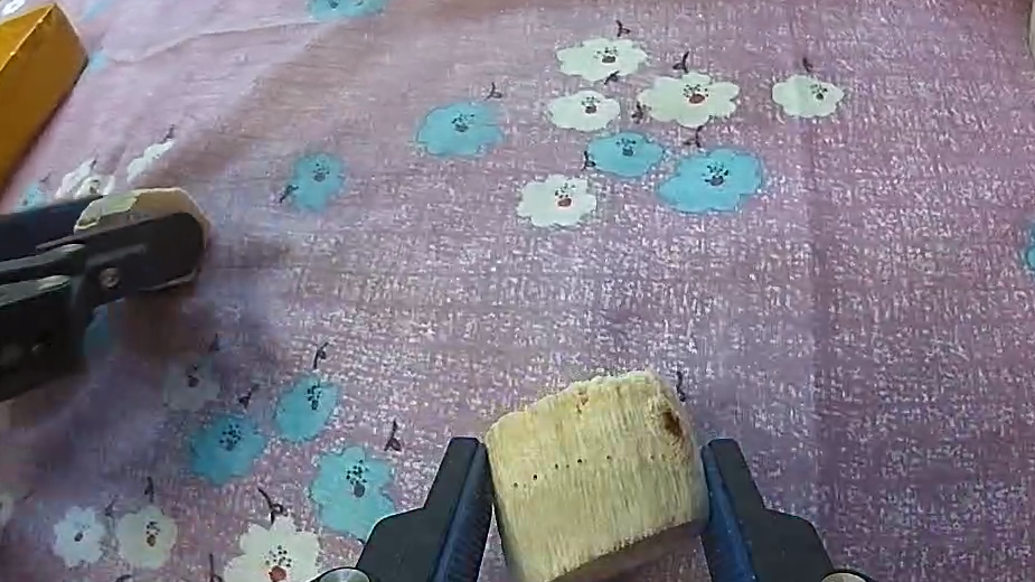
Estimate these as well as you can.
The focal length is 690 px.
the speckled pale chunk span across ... 3 centimetres.
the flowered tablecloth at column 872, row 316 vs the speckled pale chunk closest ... The speckled pale chunk.
